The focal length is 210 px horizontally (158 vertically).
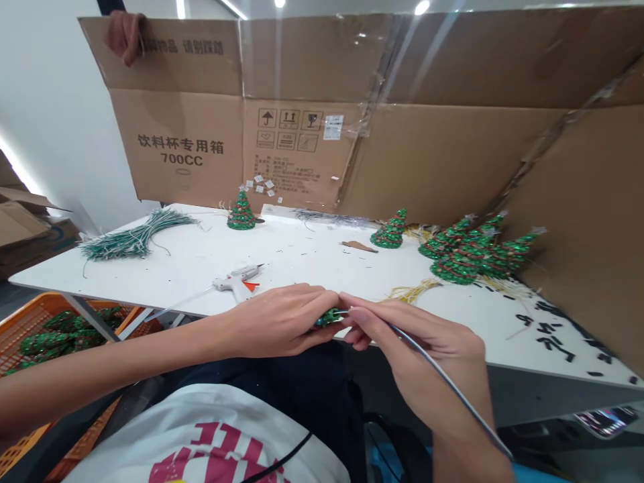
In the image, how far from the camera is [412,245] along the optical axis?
81.1 cm

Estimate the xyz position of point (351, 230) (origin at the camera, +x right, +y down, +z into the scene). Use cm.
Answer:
(10.3, -5.5, 83.7)

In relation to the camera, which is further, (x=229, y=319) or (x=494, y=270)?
(x=494, y=270)

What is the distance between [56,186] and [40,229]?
0.716m

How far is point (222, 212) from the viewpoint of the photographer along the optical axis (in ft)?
2.601

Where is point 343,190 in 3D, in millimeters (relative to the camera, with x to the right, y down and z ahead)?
(70, -240, 774)

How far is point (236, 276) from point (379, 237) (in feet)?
1.665

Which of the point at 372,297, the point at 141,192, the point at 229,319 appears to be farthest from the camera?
the point at 141,192

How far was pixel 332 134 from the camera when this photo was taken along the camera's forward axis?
659 millimetres

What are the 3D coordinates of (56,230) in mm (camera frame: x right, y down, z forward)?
(-1677, -92, 1029)

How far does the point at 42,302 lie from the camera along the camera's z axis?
671 millimetres

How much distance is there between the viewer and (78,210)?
1.215m

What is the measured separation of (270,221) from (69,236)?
5.291 ft

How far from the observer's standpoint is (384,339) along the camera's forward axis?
7.29 inches

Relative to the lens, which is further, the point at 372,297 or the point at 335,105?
the point at 335,105

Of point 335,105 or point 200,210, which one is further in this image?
point 200,210

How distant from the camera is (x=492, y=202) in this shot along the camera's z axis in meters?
0.806

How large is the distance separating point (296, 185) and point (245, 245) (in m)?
0.353

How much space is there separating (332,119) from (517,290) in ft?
2.614

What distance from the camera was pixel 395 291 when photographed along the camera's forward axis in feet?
1.762

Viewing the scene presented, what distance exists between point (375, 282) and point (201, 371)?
463 mm

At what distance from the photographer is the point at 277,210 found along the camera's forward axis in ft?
2.954

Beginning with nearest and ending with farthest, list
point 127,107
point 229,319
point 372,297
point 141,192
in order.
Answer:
point 229,319 < point 372,297 < point 127,107 < point 141,192
